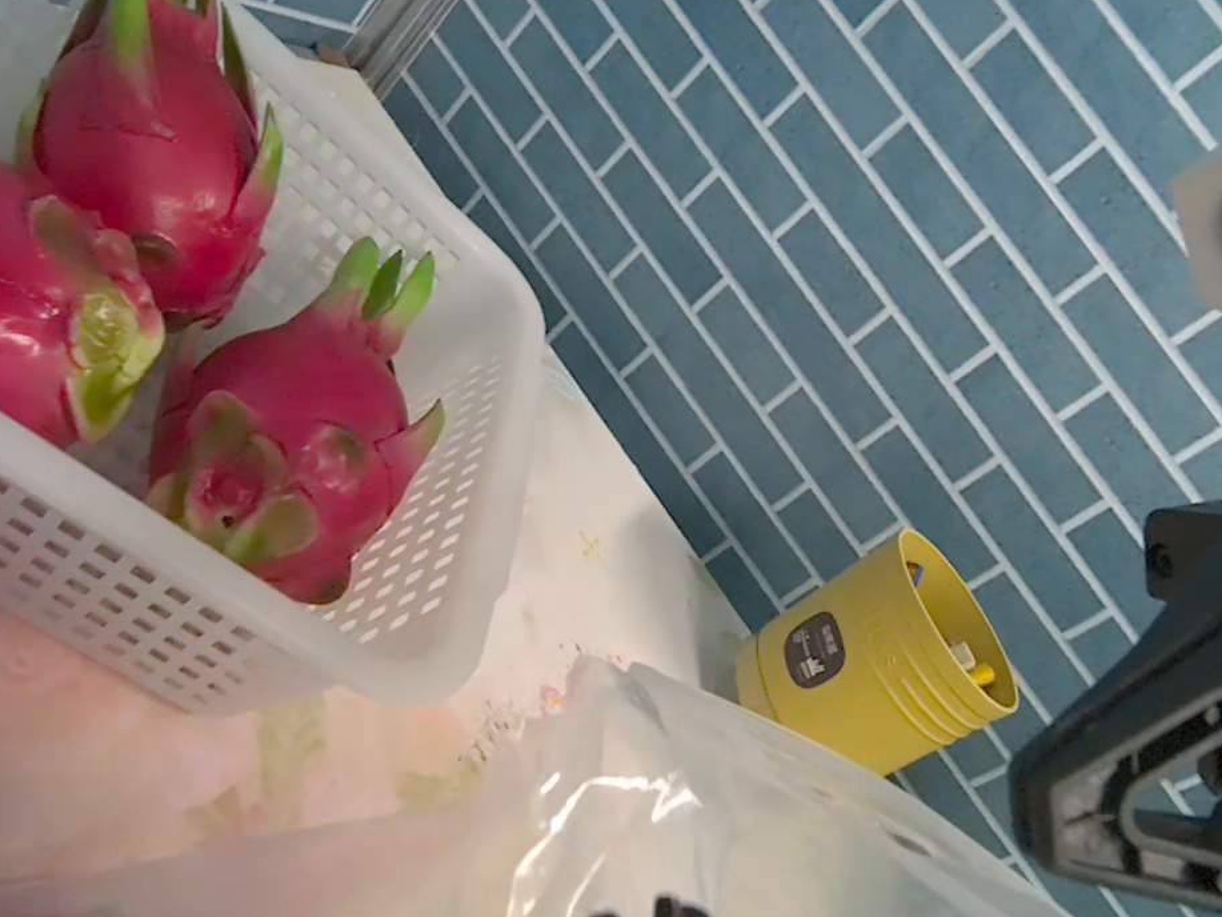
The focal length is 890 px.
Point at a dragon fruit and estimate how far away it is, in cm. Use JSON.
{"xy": [287, 447], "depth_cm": 29.6}
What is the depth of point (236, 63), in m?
0.380
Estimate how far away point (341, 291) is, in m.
0.357
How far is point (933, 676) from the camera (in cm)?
47.9
